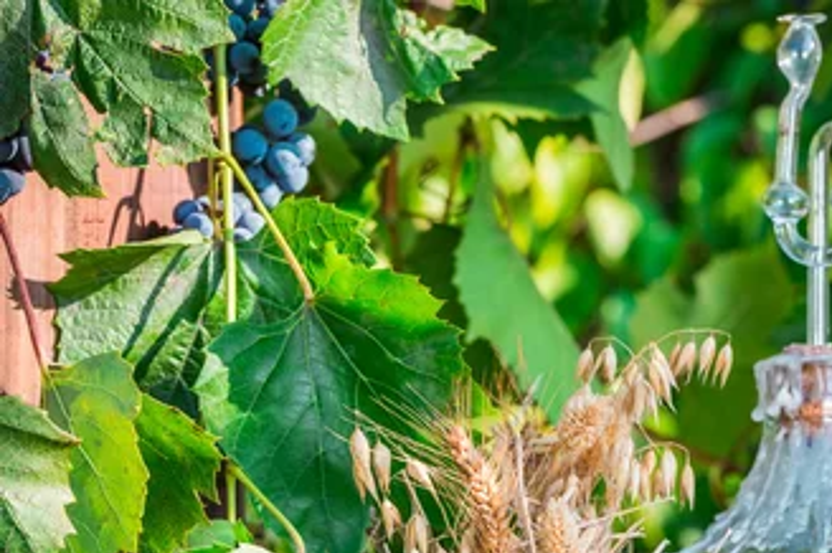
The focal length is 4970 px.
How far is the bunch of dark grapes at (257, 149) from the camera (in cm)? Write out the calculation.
Edge pixels: (176, 229), (300, 108)
Real size ≈ 7.5 cm
Size in the image = √((300 − 176)² + (229 − 108)²) = 173 px
Depth = focal length × real size ÷ size in the image = 4970 × 7.5 ÷ 173 = 215.5 cm
